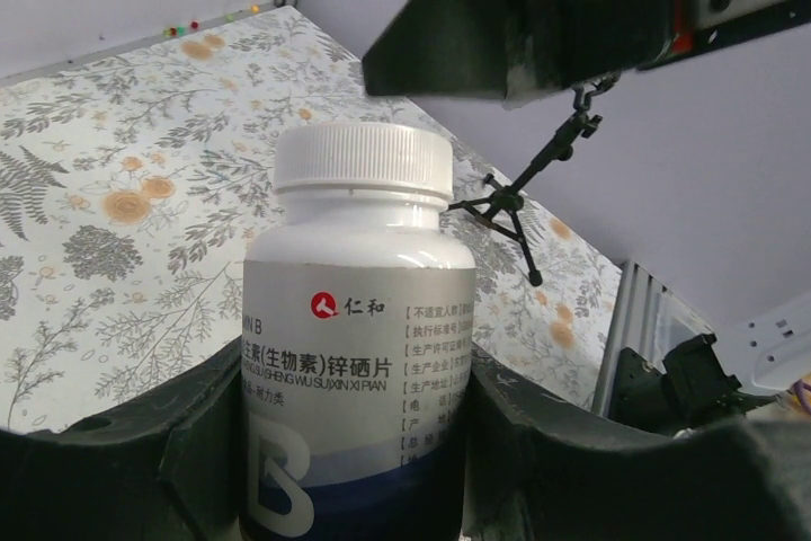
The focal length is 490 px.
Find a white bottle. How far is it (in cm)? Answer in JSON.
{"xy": [357, 276], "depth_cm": 8.4}
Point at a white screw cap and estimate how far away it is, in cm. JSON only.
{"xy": [333, 154], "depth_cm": 8.8}
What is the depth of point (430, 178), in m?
0.09
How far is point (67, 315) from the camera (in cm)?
38.3
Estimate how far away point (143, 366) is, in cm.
38.6
